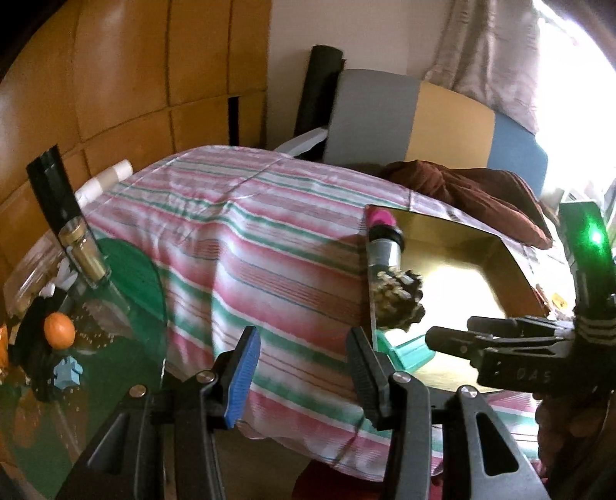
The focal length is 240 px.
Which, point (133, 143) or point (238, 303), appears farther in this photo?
point (133, 143)

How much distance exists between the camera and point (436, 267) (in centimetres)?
32.9

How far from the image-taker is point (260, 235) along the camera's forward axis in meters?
0.357

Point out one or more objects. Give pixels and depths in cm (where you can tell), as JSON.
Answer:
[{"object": "box", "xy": [454, 269], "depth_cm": 32.8}, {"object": "black-and-gold bottle", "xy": [73, 230]}, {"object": "brown cloth", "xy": [481, 192], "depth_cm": 47.7}, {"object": "orange ball", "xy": [58, 329]}, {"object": "green glass side table", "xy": [130, 307]}, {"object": "striped cloth", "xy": [246, 246], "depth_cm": 33.8}]

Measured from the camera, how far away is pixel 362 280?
0.984 feet

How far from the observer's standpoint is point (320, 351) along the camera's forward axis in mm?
226

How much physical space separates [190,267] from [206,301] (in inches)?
2.81

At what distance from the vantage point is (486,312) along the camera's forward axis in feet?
0.882

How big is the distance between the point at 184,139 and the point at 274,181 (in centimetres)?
64.5

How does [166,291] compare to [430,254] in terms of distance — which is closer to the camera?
[166,291]

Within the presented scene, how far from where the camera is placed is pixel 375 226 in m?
0.292

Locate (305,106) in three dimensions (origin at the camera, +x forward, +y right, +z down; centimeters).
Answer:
(101.1, 1.2, -83.7)

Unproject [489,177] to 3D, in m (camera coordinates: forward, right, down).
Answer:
(0.566, 0.623, -0.307)

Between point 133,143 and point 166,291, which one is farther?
point 133,143

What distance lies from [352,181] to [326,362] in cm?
42.7

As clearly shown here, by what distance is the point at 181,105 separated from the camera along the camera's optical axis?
27.36 inches

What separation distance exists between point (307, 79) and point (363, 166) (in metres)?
0.577

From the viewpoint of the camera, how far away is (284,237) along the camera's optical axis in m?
0.356
